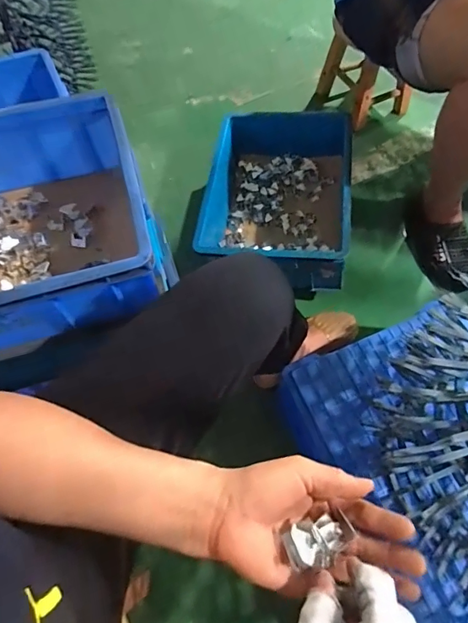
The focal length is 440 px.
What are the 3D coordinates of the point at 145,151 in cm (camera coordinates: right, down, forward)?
(-21.5, -39.5, 107.1)

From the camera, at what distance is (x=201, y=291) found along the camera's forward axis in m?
0.457

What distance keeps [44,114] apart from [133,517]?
1.778 ft

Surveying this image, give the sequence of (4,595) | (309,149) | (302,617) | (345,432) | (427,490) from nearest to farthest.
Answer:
(4,595) → (302,617) → (427,490) → (345,432) → (309,149)

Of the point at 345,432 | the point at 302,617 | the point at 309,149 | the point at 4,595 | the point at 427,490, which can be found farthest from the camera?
the point at 309,149

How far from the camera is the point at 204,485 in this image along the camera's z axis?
1.149 feet

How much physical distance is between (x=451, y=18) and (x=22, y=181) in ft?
2.329

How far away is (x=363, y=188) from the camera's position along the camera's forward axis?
1041 millimetres

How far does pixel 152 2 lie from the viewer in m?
1.449

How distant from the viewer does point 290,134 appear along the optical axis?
0.985 m

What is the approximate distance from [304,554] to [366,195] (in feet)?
2.900

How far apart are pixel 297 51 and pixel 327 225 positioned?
27.20 inches

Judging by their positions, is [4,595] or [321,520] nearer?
[4,595]

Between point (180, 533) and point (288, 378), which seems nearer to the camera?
point (180, 533)

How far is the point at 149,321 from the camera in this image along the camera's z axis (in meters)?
0.460

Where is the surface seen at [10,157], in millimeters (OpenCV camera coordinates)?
(-331, -232, 667)

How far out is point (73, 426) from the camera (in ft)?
1.246

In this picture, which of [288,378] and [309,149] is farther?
[309,149]

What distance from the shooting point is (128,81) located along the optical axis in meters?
1.323

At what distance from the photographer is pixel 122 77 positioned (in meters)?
1.316

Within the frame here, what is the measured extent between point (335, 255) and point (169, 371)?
1.491 feet

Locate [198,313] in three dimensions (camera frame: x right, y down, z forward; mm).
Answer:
(-35, 0, 453)

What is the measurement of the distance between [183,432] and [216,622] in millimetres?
438
